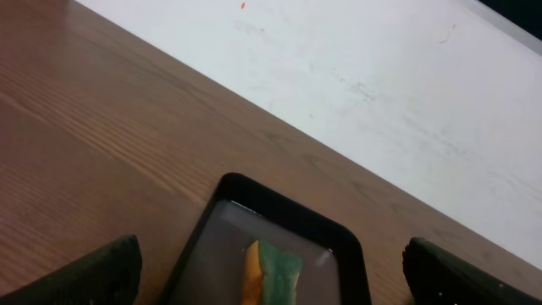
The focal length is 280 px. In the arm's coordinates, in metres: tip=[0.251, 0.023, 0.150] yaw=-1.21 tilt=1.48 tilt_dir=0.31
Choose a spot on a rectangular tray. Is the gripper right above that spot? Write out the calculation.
Rectangular tray: pixel (215, 249)
Going straight down, the gripper lands: below the picture
Offset right in the picture ≈ 0.021 m
Offset up in the picture ≈ 0.120 m
Picture right, in the arm's axes = (cos(yaw), sin(yaw)) = (cos(-1.21), sin(-1.21)) = (0.353, -0.936)
Picture up, in the arm's axes = (-sin(yaw), cos(yaw)) = (0.936, 0.353)
Move = offset right * picture right + offset up * picture up = 0.021 * (0.353, -0.936) + 0.120 * (0.936, 0.353) = (0.120, 0.023) m
New position = tip + move = (0.251, 0.023) + (0.120, 0.023) = (0.371, 0.046) m
Distance to move = sqrt(0.120^2 + 0.023^2) = 0.122 m
Lined up (within 0.02 m)? 0.122 >= 0.02, so no
